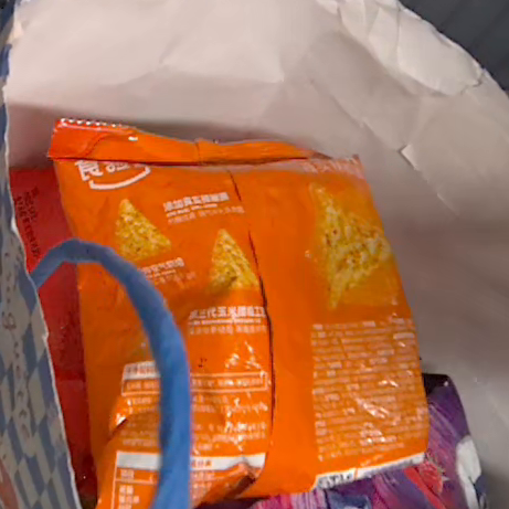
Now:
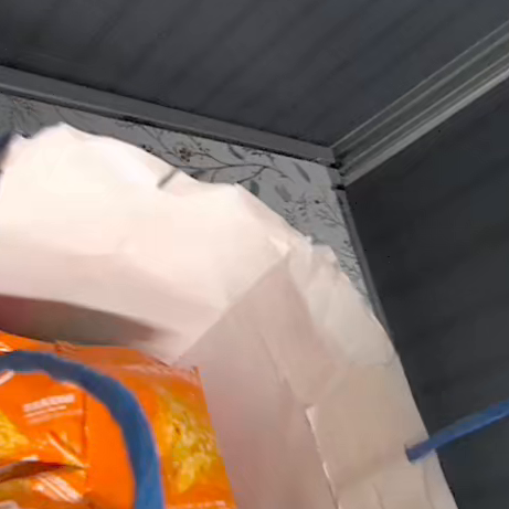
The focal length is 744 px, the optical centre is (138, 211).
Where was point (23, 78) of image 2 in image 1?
hidden
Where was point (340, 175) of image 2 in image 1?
out of view
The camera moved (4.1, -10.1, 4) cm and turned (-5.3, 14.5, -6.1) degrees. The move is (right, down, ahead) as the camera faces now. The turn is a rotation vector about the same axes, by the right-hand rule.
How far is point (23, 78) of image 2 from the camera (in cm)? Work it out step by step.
Same point in image 1: hidden, so can't triangulate
Depth ≈ 67.8 cm
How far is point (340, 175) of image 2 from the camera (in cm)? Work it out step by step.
Same point in image 1: out of view, so can't triangulate
Depth ≈ 96.3 cm
